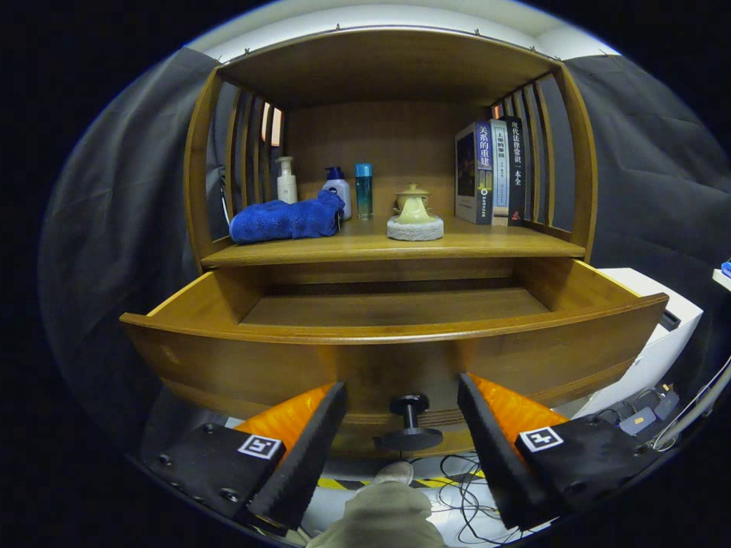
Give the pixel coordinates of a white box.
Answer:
(665, 335)

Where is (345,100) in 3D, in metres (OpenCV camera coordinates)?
(-0.071, -0.500, 0.479)

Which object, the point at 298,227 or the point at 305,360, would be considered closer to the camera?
the point at 305,360

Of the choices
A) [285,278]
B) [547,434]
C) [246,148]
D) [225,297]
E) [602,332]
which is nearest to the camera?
[547,434]

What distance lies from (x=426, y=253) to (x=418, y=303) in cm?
14.1

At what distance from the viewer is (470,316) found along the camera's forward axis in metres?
0.334

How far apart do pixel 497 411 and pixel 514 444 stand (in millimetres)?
29

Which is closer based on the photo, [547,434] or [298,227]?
[547,434]

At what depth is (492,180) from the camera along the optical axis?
1.270ft

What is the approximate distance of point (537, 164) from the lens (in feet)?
1.075

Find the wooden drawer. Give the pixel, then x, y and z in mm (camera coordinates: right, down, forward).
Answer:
(392,358), at (14, 53, 129)

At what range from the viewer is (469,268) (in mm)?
442

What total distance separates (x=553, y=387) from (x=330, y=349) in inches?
6.84

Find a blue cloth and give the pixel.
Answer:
(284, 219)

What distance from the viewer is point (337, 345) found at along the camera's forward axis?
128 mm

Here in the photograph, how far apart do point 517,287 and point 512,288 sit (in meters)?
0.013

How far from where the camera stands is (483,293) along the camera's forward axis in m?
0.392

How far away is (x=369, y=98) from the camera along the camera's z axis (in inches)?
18.61

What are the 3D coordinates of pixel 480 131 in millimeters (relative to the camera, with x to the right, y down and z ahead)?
(202, -312, 355)

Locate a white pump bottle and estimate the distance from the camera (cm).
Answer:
(285,181), 49.5 cm

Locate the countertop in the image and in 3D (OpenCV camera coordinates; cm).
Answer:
(498, 246), at (15.5, -3.9, 26.2)

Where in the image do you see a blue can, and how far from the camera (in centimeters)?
(364, 191), 51.3 centimeters

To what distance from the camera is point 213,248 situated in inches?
12.55
